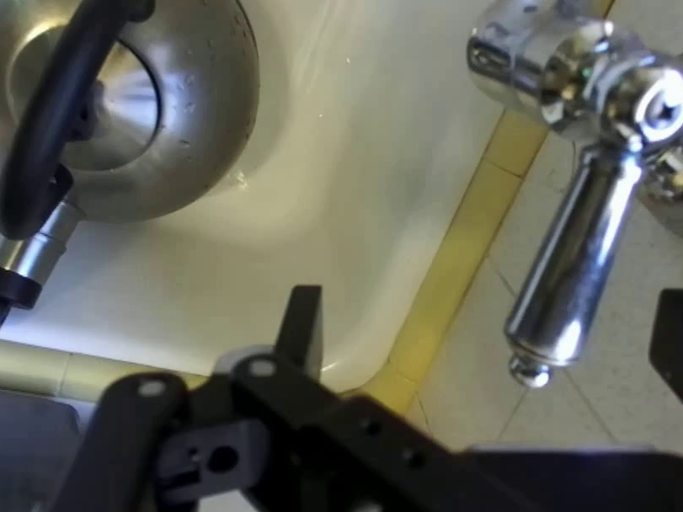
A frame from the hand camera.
[INFO] distance from the spot at (189,37) to the kettle near (125,104): 53mm
[INFO] the kettle near (125,104) distance to camera: 334mm
[INFO] relative depth the spot at (189,37) wrt the spot at (131,482): 259mm
[INFO] depth to the spot at (589,183): 136mm
[INFO] the spot at (429,192) depth (from camera): 377mm
[INFO] the spot at (381,151) depth from viewpoint: 442mm
[INFO] estimated depth of the spot at (125,106): 335mm
[INFO] camera range to the spot at (566,20): 156mm
